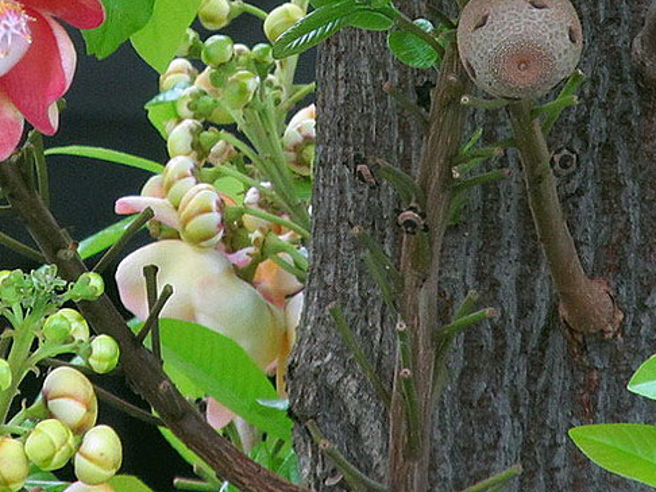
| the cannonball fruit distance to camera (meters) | 0.89 |
